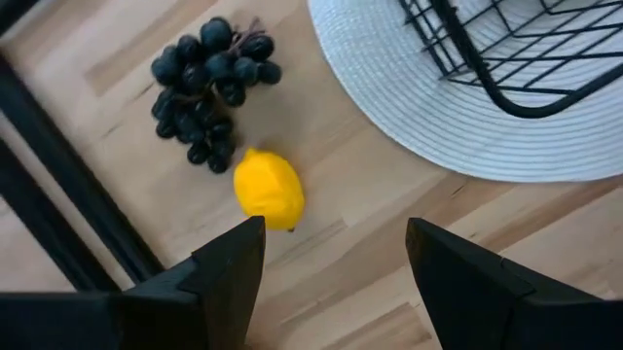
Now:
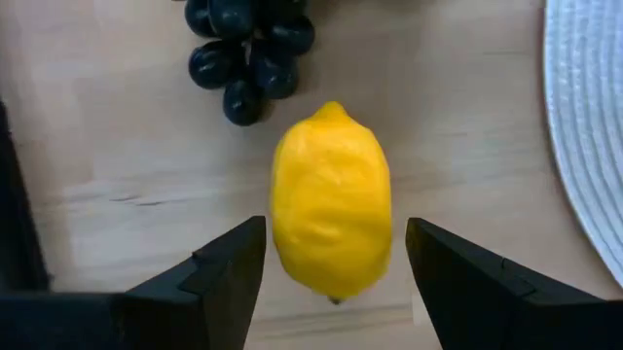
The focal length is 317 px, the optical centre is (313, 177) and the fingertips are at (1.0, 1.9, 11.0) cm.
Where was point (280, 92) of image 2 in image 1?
[229, 152]
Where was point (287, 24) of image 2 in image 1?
[218, 123]
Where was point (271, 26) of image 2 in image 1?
[212, 127]
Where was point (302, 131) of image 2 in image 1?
[239, 169]
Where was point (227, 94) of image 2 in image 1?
[209, 163]
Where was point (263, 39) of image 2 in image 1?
[210, 134]
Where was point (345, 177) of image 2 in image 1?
[260, 180]
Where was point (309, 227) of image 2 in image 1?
[255, 205]
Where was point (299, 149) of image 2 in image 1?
[239, 176]
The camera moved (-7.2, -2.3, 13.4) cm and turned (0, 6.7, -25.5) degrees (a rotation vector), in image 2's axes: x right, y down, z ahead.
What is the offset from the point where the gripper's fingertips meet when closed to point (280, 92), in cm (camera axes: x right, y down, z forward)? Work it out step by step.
Match in image 1: (229, 152)
Lens distortion: small
Without the rotation = (229, 152) rotated by (0, -6.7, 25.5) degrees = (209, 108)
Parallax in x = 209 - 280 = -71 px
Pixels from centre = 209 - 313 = -104 px
Depth = (focal length * move right - pixels from centre * move ahead) / parallax = (317 * (-7.2) - (-104) * 13.4) / (-71) = (-2282.4 - (-1393.6)) / (-71) = -888.8 / (-71) = 12.5 cm
Right of the camera = (x - centre x) * depth / focal length = (280 - 313) * 12.5 / 317 = -1.3 cm
Down from the camera = (y - centre y) * depth / focal length = (92 - 177) * 12.5 / 317 = -3.4 cm
Offset = (right, down, depth) - fingertips = (-1.3, -3.4, 12.5) - (1.0, 1.9, 11.0) = (-2.3, -5.3, 1.5) cm
Is that point where the fingertips would close? no
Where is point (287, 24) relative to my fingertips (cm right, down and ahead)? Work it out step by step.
Match in image 1: (218, 123)
Lens distortion: small
Without the rotation = (218, 123) rotated by (0, -6.7, 25.5) degrees = (212, 76)
Parallax in x = 212 - 287 = -75 px
Pixels from centre = 212 - 313 = -101 px
Depth = (focal length * move right - pixels from centre * move ahead) / parallax = (317 * (-7.2) - (-101) * 13.4) / (-75) = (-2282.4 - (-1353.4)) / (-75) = -929 / (-75) = 12.4 cm
Right of the camera = (x - centre x) * depth / focal length = (287 - 313) * 12.4 / 317 = -1.0 cm
Down from the camera = (y - centre y) * depth / focal length = (24 - 177) * 12.4 / 317 = -6.0 cm
Offset = (right, down, depth) - fingertips = (-1.0, -6.0, 12.4) - (1.0, 1.9, 11.0) = (-2.0, -7.9, 1.4) cm
Is that point where the fingertips would close? no
